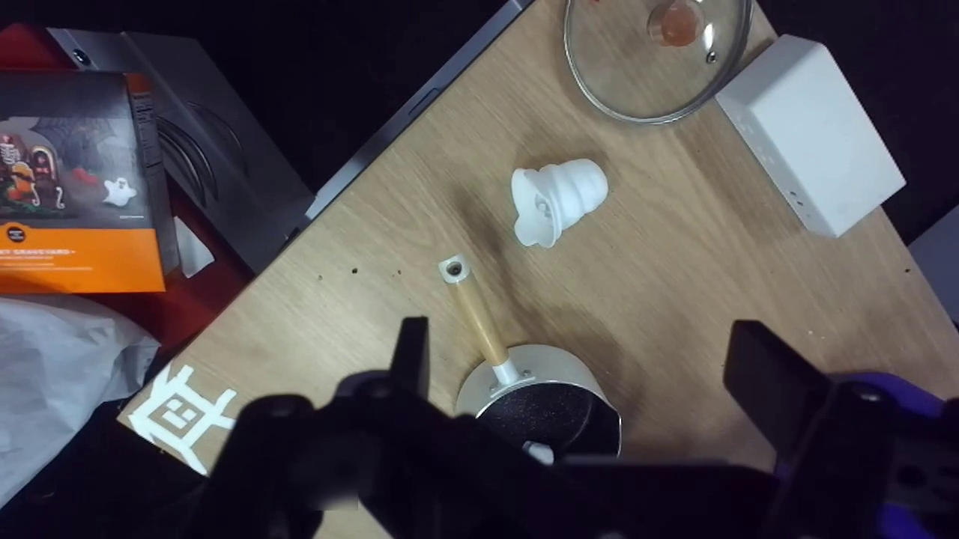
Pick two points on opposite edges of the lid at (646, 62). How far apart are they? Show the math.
Actual size ≈ 16.2 cm
Edges: (568, 62), (739, 62)
Apparent size = 739 − 568 = 171 px
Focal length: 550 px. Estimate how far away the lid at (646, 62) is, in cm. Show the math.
Distance = focal length × actual size / apparent size = 550 × 16.2 / 171 = 52.1 cm
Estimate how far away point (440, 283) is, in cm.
56.9
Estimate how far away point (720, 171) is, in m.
0.56
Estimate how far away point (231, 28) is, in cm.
114.9
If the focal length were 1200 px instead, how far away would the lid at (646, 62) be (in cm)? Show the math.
Distance = focal length × actual size / apparent size = 1200 × 16.2 / 171 = 113.7 cm
